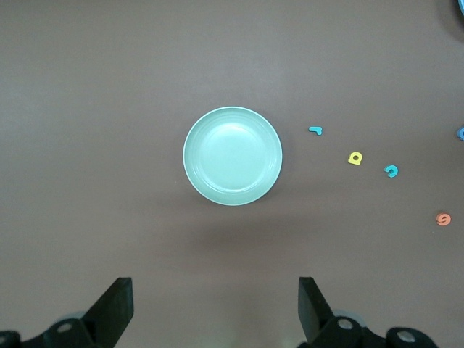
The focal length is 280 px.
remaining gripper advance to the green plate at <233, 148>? 16 inches
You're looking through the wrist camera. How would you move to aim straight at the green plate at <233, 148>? 0 inches to the right, then 3 inches up
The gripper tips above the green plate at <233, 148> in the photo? no
